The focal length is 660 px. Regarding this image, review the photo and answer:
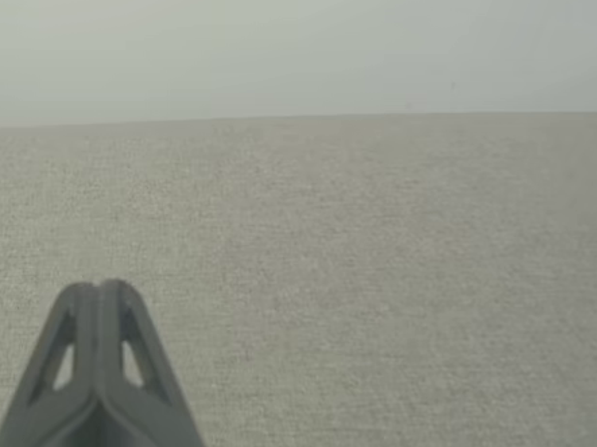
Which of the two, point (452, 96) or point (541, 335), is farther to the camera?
point (452, 96)

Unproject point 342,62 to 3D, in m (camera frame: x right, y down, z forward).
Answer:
(0.040, -0.157, 0.680)

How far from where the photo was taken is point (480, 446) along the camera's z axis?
0.811 feet

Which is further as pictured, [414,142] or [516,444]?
[414,142]

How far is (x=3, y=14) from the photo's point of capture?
0.588 meters

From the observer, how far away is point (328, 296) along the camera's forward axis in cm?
30.3

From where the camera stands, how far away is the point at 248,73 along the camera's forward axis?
66.5cm

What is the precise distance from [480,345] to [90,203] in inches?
8.15

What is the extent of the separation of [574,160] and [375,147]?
11.5cm

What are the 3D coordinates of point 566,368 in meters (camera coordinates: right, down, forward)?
(0.101, 0.057, 0.284)

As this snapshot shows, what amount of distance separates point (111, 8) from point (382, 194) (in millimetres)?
360

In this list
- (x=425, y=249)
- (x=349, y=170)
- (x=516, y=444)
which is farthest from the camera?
(x=349, y=170)

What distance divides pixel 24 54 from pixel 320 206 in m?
0.396

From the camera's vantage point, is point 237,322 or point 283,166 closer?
point 237,322

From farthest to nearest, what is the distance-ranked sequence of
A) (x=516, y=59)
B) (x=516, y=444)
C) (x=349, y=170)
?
(x=516, y=59), (x=349, y=170), (x=516, y=444)

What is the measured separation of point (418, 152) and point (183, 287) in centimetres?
21.0

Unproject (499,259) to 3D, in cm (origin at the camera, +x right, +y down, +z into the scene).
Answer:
(9.1, 1.7, 34.1)

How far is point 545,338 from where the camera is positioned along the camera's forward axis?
0.297 metres

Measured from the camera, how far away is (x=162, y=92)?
0.657 meters

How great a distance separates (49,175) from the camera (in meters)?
0.389

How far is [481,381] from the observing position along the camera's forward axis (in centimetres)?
27.2

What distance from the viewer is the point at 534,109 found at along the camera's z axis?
0.747m

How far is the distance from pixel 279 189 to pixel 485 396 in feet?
0.557
